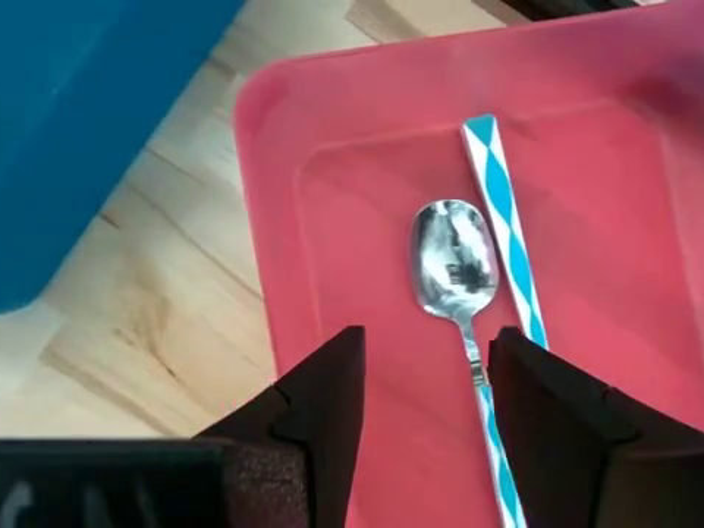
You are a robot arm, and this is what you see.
- Can you confirm the jaws are lined up with the red tray at (671, 264) to within 2 inches? Answer yes or no.
- No.
- Can you confirm the jaws are lined up with the silver-bowled spoon at (451, 264) to within 0.34 inches? Answer yes or no.
- No.
